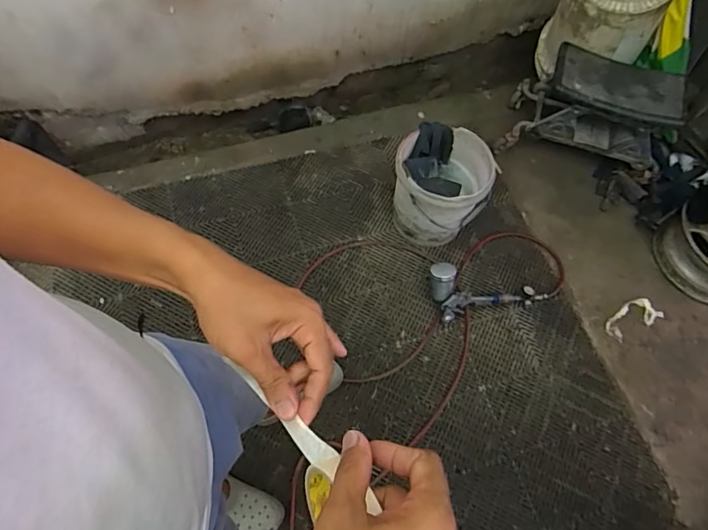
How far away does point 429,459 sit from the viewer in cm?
29.3

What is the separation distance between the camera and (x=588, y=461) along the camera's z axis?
1.33m

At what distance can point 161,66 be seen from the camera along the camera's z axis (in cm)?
162.8

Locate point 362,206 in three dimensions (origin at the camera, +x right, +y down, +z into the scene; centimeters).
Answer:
(3.1, -21.1, 168.5)

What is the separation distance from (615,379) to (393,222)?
0.86 meters

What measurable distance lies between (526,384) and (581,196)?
78.5 cm

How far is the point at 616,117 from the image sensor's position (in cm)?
157.9

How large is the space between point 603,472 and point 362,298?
0.86m

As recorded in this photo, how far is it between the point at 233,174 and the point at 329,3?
69.7 cm

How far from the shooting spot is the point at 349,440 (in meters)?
0.32

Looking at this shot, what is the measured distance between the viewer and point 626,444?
135.1cm

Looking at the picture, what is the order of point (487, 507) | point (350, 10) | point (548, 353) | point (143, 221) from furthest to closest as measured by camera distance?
1. point (350, 10)
2. point (548, 353)
3. point (487, 507)
4. point (143, 221)

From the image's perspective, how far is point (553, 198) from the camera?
5.758ft

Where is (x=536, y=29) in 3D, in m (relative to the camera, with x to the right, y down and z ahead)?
(0.808, -1.045, 2.059)

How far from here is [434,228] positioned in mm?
1484

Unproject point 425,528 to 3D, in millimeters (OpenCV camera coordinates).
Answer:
(38, 141, 248)

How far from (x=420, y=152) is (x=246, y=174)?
2.186 feet

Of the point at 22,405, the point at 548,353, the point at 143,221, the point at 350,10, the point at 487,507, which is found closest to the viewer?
the point at 22,405

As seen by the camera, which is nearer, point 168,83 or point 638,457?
point 638,457

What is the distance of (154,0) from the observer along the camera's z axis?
1.42 meters

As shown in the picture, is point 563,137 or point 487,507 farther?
point 563,137

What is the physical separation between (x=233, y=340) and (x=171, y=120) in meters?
1.75

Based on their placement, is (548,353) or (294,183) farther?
(294,183)
